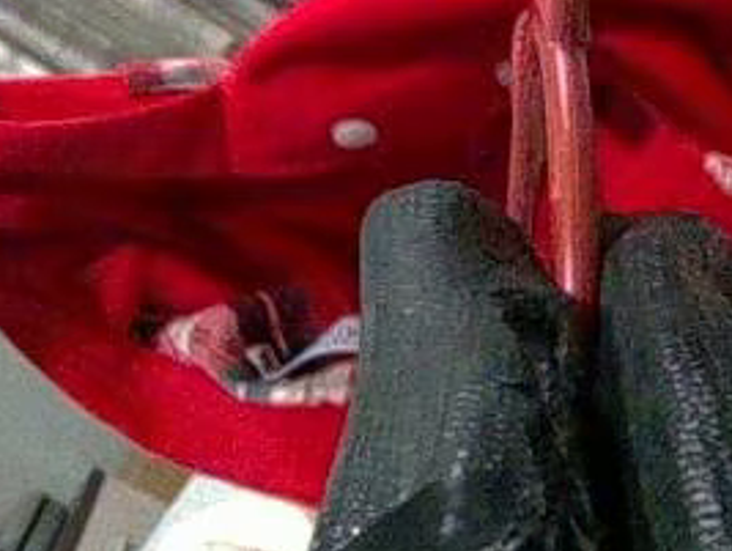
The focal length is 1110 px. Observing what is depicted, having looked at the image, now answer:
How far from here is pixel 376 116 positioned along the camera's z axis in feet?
0.94

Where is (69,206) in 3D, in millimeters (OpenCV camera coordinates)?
(-88, -21, 339)

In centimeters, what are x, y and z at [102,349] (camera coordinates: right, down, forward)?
(-8.2, 2.3, 36.3)

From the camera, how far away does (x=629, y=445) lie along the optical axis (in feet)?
0.22

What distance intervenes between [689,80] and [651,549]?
0.18 metres

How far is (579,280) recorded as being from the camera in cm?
8.1

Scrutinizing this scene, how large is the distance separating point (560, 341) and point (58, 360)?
0.31m

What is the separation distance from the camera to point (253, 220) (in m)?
0.34

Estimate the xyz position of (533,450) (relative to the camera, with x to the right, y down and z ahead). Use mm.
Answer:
(9, 10, 61)

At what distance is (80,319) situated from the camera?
364 mm

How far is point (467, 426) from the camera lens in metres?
0.06

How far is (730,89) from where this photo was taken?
22.6 centimetres

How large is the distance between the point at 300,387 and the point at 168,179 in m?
0.07

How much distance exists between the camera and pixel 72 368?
0.36m

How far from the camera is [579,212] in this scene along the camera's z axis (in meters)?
0.09
